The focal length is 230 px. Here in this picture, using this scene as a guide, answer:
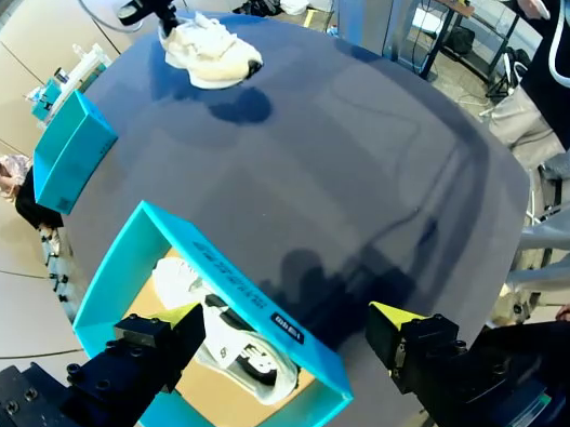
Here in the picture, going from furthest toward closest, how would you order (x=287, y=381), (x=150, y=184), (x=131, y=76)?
(x=131, y=76), (x=150, y=184), (x=287, y=381)

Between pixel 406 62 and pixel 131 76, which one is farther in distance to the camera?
pixel 406 62

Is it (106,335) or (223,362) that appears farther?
(106,335)

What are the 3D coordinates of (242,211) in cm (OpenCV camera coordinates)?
(-7.6, -0.4, 40.7)

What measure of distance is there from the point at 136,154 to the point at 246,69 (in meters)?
0.374

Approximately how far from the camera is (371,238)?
368 millimetres

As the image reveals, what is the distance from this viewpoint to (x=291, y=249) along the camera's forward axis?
1.245ft

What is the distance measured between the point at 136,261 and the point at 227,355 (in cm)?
22.4

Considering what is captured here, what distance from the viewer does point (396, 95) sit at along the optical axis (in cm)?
44.2

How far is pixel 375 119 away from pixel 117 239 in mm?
524

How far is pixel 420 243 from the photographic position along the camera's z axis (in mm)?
354

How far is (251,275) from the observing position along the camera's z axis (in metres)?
0.375

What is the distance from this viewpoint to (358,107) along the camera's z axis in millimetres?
442

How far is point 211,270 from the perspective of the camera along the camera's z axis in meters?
0.271

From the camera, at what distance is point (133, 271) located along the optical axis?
1.095ft

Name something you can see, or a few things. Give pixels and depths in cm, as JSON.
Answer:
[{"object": "held shoe", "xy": [211, 52], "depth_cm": 29.2}]

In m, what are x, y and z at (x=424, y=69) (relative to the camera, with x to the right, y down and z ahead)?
(0.893, -0.935, 1.052)

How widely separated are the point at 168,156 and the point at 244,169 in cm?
20.0
